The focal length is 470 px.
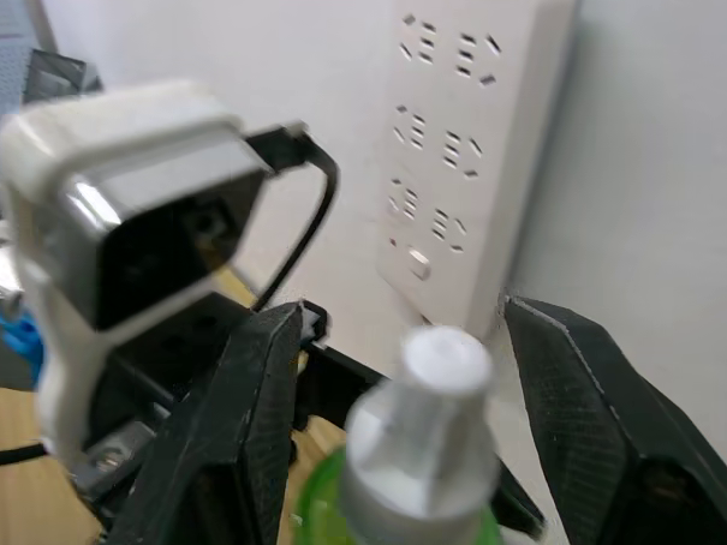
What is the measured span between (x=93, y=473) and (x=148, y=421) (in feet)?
0.051

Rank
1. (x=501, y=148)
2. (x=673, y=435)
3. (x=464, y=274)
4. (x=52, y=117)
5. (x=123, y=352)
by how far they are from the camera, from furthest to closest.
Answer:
(x=464, y=274) → (x=501, y=148) → (x=123, y=352) → (x=52, y=117) → (x=673, y=435)

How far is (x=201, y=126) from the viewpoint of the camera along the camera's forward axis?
101 millimetres

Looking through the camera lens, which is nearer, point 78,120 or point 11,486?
point 78,120

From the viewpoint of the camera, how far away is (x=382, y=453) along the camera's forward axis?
79 mm

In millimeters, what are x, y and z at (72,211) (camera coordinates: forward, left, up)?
(85, 53, 11)

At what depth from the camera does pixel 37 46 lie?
932 mm

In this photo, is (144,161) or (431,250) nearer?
(144,161)

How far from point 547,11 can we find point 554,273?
0.390 ft

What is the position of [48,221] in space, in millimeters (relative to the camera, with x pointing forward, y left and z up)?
(90, 61, 10)

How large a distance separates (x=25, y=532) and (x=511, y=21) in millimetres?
446

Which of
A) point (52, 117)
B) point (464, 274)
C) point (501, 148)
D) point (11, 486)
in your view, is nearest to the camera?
point (52, 117)

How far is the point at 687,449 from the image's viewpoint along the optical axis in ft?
0.199

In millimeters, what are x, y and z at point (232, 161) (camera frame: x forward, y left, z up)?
(102, 28, 24)

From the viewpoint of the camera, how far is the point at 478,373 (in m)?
0.068

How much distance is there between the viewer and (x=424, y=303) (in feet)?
0.885

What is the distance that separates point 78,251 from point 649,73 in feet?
0.608

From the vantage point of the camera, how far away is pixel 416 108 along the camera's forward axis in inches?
8.54

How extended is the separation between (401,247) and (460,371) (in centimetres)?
20.4

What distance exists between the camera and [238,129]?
110mm

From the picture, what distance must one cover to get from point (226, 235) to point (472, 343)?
2.80 inches

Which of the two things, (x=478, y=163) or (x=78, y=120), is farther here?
(x=478, y=163)

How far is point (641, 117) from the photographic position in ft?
0.561
